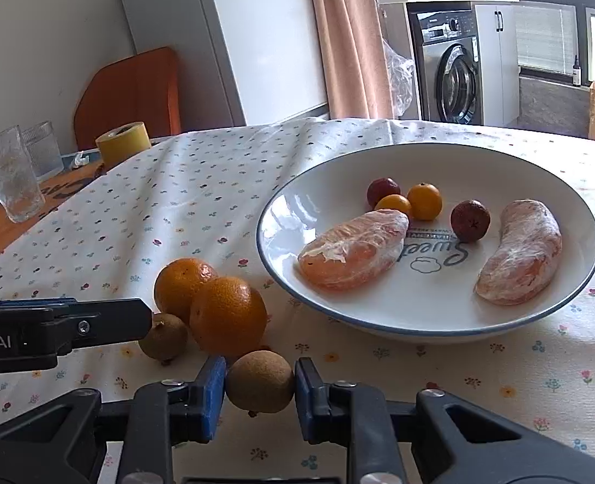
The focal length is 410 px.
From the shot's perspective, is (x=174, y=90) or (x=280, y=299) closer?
(x=280, y=299)

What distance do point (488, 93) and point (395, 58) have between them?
95.8cm

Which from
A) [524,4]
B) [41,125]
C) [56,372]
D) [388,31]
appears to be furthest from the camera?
[524,4]

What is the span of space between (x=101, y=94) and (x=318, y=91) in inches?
28.33

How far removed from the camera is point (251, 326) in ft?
0.637

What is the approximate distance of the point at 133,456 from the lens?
5.8 centimetres

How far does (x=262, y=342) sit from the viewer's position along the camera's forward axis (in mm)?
216

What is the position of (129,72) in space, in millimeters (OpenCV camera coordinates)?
(-535, -562, 1169)

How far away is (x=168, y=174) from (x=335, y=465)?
0.378 metres

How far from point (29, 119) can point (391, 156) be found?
128.8 centimetres

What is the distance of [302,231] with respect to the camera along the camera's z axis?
0.875 feet

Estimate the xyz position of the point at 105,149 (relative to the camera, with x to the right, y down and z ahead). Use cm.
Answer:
(-28.5, -14.3, 55.2)

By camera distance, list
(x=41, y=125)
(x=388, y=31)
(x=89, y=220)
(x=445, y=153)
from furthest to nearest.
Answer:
(x=388, y=31)
(x=41, y=125)
(x=89, y=220)
(x=445, y=153)

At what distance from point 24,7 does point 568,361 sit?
1550 mm

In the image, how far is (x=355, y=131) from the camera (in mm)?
487

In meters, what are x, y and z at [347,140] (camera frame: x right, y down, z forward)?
(0.060, -0.119, 0.465)

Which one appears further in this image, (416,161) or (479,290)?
(416,161)

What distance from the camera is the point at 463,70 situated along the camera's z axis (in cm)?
173.9

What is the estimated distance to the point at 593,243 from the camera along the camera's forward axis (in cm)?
17.8

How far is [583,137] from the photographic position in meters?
2.082

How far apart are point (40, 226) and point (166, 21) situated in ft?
3.026

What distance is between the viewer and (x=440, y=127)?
1.498ft

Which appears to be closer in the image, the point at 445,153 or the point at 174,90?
the point at 445,153
